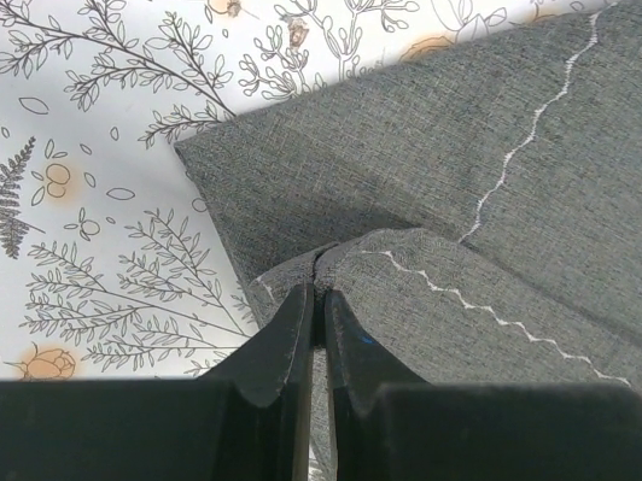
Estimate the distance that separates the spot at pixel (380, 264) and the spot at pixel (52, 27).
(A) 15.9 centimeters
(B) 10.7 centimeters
(A) 15.9 centimeters
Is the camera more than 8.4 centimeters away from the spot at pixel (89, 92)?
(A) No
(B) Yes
(B) Yes
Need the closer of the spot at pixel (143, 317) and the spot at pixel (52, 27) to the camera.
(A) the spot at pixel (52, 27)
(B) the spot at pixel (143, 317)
(A) the spot at pixel (52, 27)
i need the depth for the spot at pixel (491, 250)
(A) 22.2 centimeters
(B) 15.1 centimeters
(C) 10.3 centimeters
(A) 22.2 centimeters
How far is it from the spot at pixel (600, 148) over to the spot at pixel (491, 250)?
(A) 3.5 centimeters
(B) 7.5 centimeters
(B) 7.5 centimeters
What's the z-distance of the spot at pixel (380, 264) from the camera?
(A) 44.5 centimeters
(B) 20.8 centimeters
(B) 20.8 centimeters
